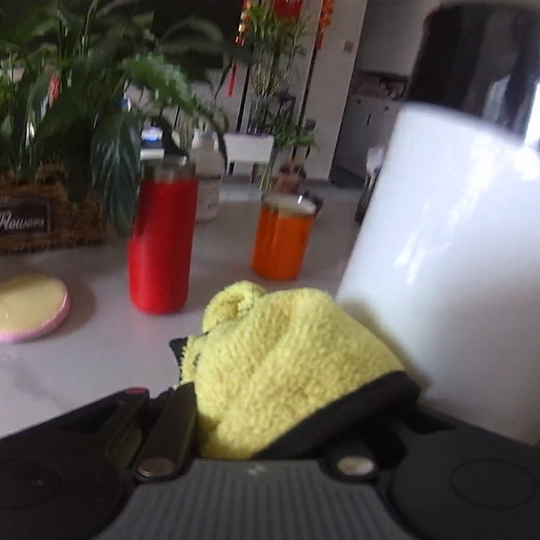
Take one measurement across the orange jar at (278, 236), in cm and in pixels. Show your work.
Real size ~ 7.0 cm
Endpoints: (256, 232), (307, 241)
Apparent size = sqrt((307 - 256)**2 + (241 - 232)**2) = 52 px
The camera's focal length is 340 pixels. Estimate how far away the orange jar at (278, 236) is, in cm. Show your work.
Depth = focal length * real size / apparent size = 340 * 7.0 / 52 = 45.8 cm
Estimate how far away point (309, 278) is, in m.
0.498
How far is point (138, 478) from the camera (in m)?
0.054
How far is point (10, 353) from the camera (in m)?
0.257
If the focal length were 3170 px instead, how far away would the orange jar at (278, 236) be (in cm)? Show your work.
Depth = focal length * real size / apparent size = 3170 * 7.0 / 52 = 426.7 cm
